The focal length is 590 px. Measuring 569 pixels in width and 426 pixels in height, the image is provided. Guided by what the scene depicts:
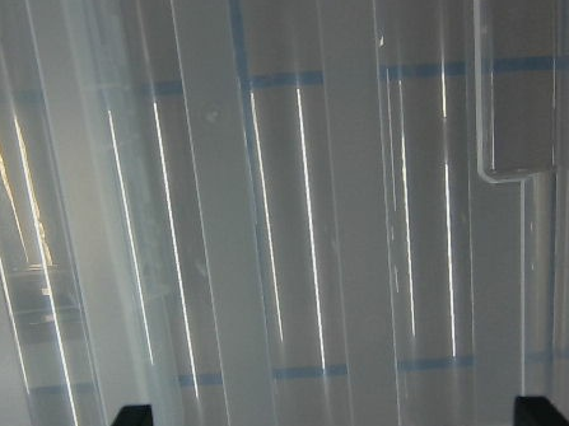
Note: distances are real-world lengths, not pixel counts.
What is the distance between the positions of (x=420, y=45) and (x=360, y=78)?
0.049 metres

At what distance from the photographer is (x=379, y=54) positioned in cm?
42.9

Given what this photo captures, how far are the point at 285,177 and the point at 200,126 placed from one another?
75mm

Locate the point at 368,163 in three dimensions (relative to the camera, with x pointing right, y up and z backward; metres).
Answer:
(0.064, 0.038, -0.450)

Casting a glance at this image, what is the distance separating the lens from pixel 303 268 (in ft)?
1.547

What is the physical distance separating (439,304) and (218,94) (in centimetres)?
24.4

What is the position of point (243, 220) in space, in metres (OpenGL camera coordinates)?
(-0.032, -0.006, -0.459)

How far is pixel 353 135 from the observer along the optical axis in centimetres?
44.4

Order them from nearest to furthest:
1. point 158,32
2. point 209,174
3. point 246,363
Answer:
1. point 158,32
2. point 209,174
3. point 246,363

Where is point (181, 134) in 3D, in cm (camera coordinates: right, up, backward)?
(-7.7, 5.9, -44.0)

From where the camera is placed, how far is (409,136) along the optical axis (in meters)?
0.445

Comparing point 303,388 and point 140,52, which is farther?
point 303,388

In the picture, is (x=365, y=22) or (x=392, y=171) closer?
(x=365, y=22)

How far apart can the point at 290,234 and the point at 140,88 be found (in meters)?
0.158

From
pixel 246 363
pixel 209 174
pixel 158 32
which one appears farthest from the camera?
pixel 246 363

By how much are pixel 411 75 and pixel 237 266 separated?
0.648 ft

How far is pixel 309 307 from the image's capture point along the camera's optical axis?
480 millimetres

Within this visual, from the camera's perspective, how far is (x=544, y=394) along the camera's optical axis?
1.648 ft

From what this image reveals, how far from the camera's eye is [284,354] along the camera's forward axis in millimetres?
491

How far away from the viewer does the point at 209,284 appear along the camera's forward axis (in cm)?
47.2

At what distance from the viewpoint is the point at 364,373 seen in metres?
0.498

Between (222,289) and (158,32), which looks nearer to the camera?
(158,32)

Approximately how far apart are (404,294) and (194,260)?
0.171 m
